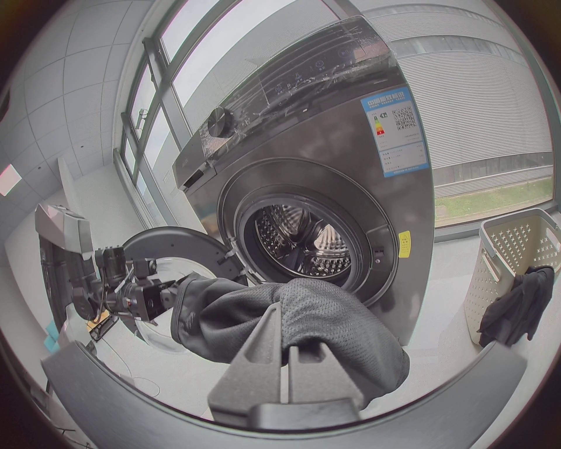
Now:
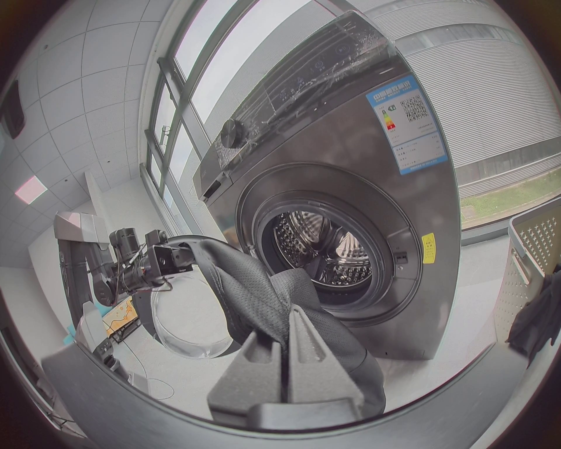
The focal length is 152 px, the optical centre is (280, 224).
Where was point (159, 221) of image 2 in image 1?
[132, 210]
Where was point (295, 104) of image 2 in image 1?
[289, 100]
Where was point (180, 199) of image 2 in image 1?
[154, 187]
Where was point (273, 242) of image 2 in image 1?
[254, 234]
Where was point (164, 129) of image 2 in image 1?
[142, 112]
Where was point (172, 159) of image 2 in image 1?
[148, 144]
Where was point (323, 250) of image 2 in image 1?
[301, 242]
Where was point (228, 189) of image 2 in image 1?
[211, 180]
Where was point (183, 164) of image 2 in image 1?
[159, 149]
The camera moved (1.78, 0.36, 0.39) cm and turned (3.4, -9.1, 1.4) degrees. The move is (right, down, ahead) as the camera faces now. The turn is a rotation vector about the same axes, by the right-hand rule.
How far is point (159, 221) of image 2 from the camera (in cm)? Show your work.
Same point in image 1: (132, 210)
Lens distortion: too large to triangulate
Estimated depth: about 311.7 cm
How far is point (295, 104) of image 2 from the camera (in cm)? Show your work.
Same point in image 1: (289, 100)
Lens distortion: too large to triangulate
Estimated depth: about 18.0 cm
